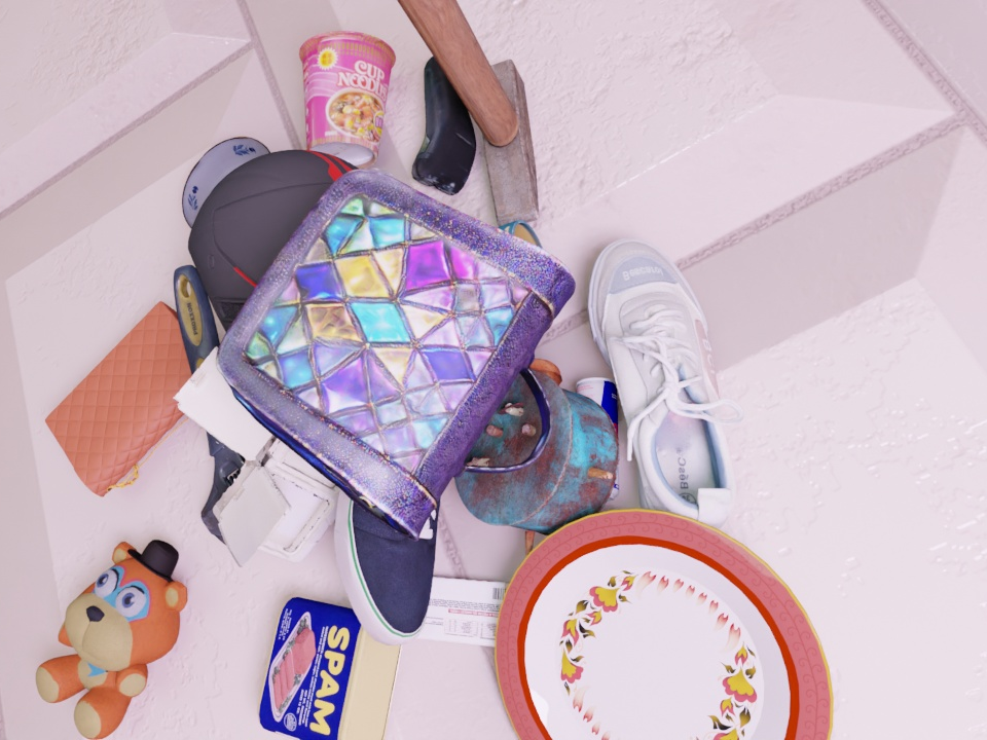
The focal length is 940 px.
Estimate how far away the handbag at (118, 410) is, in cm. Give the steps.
Opposite edges: (181, 333), (64, 454)
Actual size across the line of sight ~ 16.8 cm
Size in pixels = sqrt((181 - 64)**2 + (454 - 333)**2) = 168 px
Distance from the camera = focal length * actual size / size in pixels = 940 * 16.8 / 168 = 94.0 cm
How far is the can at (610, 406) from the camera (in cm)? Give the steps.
Opposite edges: (582, 378), (617, 495)
Actual size across the line of sight ~ 9.6 cm
Size in pixels = sqrt((617 - 582)**2 + (495 - 378)**2) = 122 px
Distance from the camera = focal length * actual size / size in pixels = 940 * 9.6 / 122 = 74.0 cm
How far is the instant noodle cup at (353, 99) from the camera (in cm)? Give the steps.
Opposite edges: (356, 32), (356, 166)
Actual size across the line of sight ~ 13.3 cm
Size in pixels = 166 - 32 = 134 px
Distance from the camera = focal length * actual size / size in pixels = 940 * 13.3 / 134 = 93.3 cm
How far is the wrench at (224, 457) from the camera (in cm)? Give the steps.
Opposite edges: (188, 265), (222, 540)
Actual size across the line of sight ~ 25.9 cm
Size in pixels = sqrt((222 - 188)**2 + (540 - 265)**2) = 277 px
Distance from the camera = focal length * actual size / size in pixels = 940 * 25.9 / 277 = 87.9 cm
